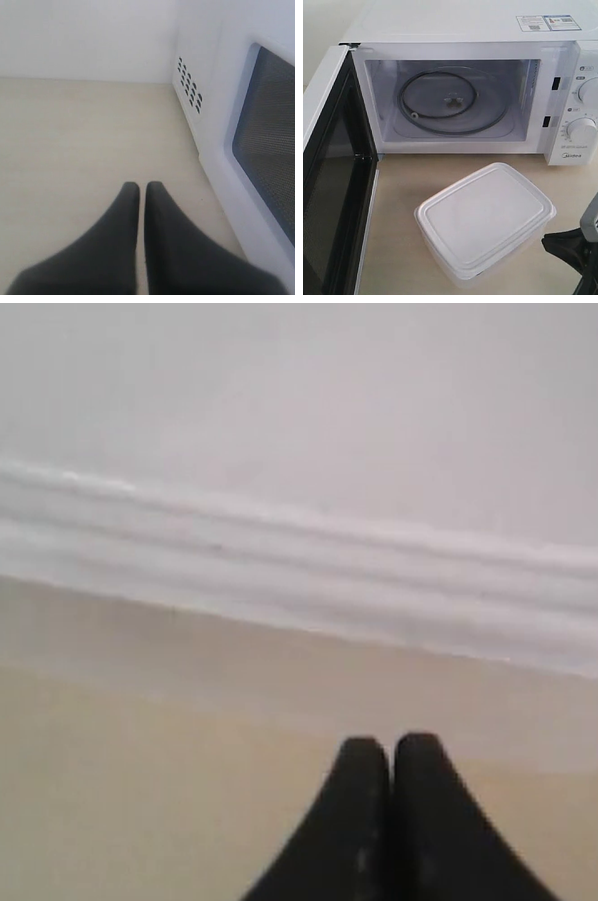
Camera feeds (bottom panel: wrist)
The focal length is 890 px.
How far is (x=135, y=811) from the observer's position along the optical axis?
0.558ft

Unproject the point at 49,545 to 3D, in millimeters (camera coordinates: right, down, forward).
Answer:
(-36, -8, 134)

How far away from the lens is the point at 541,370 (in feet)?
0.462

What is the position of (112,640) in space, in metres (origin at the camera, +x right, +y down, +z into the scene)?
(-0.039, 0.008, 0.192)

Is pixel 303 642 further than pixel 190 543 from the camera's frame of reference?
Yes

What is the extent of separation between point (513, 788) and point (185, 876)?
6.1 centimetres

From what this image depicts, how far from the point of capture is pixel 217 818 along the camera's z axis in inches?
6.60

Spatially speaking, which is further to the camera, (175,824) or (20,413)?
(175,824)

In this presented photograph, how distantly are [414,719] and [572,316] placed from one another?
0.265 ft

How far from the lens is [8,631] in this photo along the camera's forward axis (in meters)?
0.196

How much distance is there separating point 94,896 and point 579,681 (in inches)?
3.87

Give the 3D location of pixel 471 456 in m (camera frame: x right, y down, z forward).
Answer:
(0.026, -0.022, 0.132)

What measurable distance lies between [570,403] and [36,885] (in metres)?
0.123

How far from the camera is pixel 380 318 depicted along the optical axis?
15.3 cm

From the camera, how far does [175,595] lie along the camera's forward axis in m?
0.130

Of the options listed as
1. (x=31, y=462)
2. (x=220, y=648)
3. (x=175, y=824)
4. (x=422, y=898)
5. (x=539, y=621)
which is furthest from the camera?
(x=220, y=648)

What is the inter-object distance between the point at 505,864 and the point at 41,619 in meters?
0.136

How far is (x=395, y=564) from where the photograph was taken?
0.402 feet

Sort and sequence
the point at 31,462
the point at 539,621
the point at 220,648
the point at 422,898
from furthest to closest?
the point at 220,648, the point at 31,462, the point at 539,621, the point at 422,898

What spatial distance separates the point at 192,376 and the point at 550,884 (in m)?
0.106

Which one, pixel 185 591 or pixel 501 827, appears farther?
pixel 501 827

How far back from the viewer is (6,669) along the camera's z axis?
190 millimetres

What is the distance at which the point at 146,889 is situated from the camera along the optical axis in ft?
0.532
